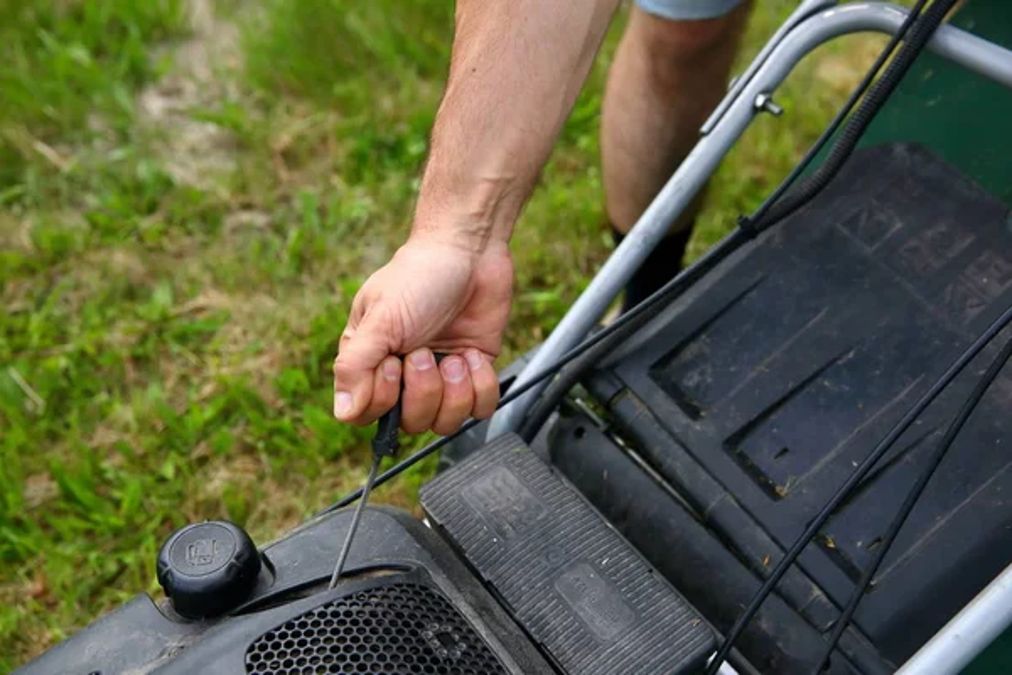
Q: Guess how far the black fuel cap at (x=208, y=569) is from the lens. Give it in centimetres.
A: 98.6 centimetres.
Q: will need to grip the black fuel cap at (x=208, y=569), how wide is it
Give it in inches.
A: Probably around 2.3 inches.
